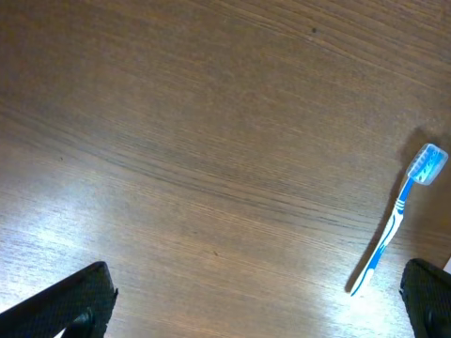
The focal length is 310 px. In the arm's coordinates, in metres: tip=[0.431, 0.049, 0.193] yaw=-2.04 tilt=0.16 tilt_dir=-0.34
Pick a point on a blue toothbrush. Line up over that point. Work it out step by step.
Blue toothbrush: pixel (430, 159)
Going straight down, the gripper lands at: (265, 141)
Error right in the image ≈ 0.153 m
Error up in the image ≈ -0.011 m
Image right, in the arm's axes = (cos(yaw), sin(yaw)) = (cos(-2.04), sin(-2.04)) = (-0.452, -0.892)
Image up, in the arm's axes = (-sin(yaw), cos(yaw)) = (0.892, -0.452)
Move = error right · image right + error up · image up = 0.153 · (-0.452, -0.892) + (-0.011) · (0.892, -0.452) = (-0.079, -0.132) m
Target = tip + move = (0.431, 0.049) + (-0.079, -0.132) = (0.352, -0.083) m
Length of the move = √((-0.079)² + (-0.132)²) = 0.154 m
Lined up before moving (within 0.02 m)? 0.154 ≥ 0.02, so no
